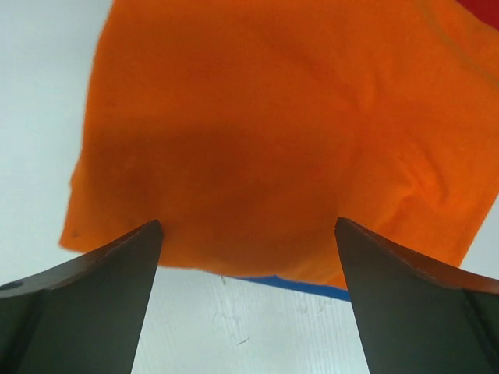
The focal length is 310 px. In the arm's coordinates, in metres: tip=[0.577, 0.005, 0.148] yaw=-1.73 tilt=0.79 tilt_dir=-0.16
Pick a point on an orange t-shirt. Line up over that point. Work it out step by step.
Orange t-shirt: at (355, 93)
Where the gripper would land: (247, 219)
Error right in the picture ~ 0.060 m
Error up in the picture ~ 0.069 m
Picture right, in the arm's axes = (cos(yaw), sin(yaw)) = (cos(-1.73), sin(-1.73)) = (-0.159, -0.987)
Picture up, in the arm's axes = (-sin(yaw), cos(yaw)) = (0.987, -0.159)
Move = error right * picture right + error up * picture up = 0.060 * (-0.159, -0.987) + 0.069 * (0.987, -0.159) = (0.059, -0.070) m
Goal = tip + move = (0.577, 0.005) + (0.059, -0.070) = (0.636, -0.065) m
Length of the move = sqrt(0.059**2 + (-0.070)**2) = 0.092 m
Lined up to begin with (within 0.02 m)? 0.092 >= 0.02, so no
